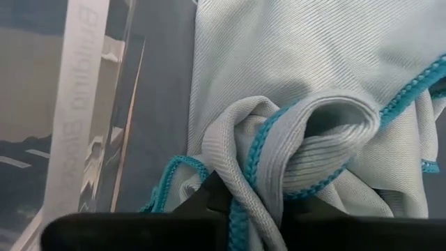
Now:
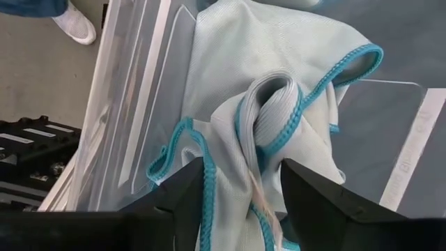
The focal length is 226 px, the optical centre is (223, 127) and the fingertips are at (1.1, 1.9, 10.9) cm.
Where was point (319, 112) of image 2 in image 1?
[403, 140]
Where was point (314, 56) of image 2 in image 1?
[390, 46]
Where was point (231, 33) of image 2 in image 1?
[250, 17]
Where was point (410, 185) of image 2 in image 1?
out of view
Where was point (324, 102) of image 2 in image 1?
[411, 121]
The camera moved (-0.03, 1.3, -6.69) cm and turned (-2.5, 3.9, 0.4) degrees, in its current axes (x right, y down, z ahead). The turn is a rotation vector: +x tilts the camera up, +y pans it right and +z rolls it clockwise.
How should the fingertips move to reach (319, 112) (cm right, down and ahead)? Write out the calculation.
Match in image 1: (403, 140)
Lens distortion: small
With the camera's turn undone = (403, 140) rotated by (2.5, -3.9, -0.4) degrees = (379, 129)
Shift in x = 379 - 319 = 60 px
Pixels from centre = 379 - 223 = 156 px
Depth = (focal length * move right - pixels from centre * move ahead) / shift = (226 * (-0.03) - 156 * (-6.69)) / 60 = (-6.78 - (-1043.64)) / 60 = 1036.86 / 60 = 17.3 cm
Right of the camera = (x - centre x) * depth / focal length = (319 - 223) * 17.3 / 226 = 7.3 cm
Down from the camera = (y - centre y) * depth / focal length = (112 - 127) * 17.3 / 226 = -1.1 cm
From the fingertips = (right, down, depth) - fingertips = (7.3, -1.1, 17.3) - (1.1, 1.9, 10.9) = (6.2, -3.0, 6.4) cm
Between the fingers? no
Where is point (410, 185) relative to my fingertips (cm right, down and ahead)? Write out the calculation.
Match in image 1: out of view, so can't triangulate
Estimated depth ~ 13.0 cm
Right of the camera ~ 10.9 cm
Down from the camera ~ 3.4 cm
From the fingertips = (right, down, depth) - fingertips = (10.9, 3.4, 13.0) - (1.1, 1.9, 10.9) = (9.8, 1.5, 2.1) cm
Between the fingers? no
